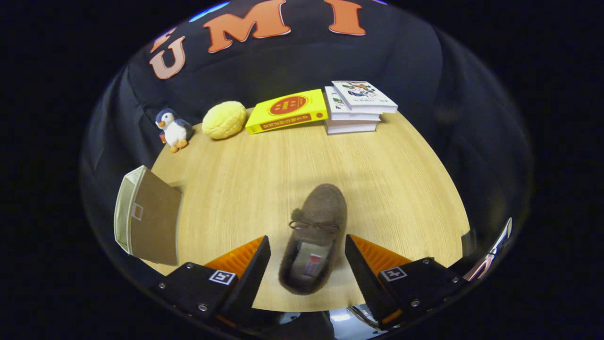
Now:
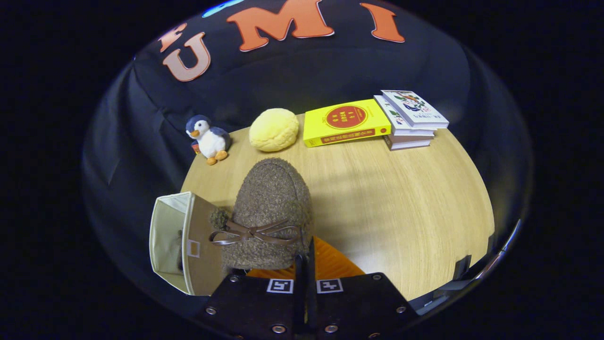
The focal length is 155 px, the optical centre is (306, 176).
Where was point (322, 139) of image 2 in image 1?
[261, 125]
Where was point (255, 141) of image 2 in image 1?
[204, 129]
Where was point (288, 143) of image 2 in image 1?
[233, 131]
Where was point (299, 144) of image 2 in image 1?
[244, 132]
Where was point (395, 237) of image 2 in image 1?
hidden
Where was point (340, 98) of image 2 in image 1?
[293, 90]
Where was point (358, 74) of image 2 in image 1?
[312, 67]
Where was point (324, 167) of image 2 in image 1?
[259, 151]
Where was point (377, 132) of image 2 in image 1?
[313, 117]
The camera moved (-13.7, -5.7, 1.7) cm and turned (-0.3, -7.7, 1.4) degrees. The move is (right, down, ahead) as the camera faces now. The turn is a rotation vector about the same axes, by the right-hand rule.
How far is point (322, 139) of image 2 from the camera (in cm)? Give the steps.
Match in image 1: (261, 125)
Lens distortion: too large to triangulate
Estimated depth ≈ 46.8 cm
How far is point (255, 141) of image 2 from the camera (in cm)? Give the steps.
Match in image 1: (204, 129)
Lens distortion: too large to triangulate
Estimated depth ≈ 46.1 cm
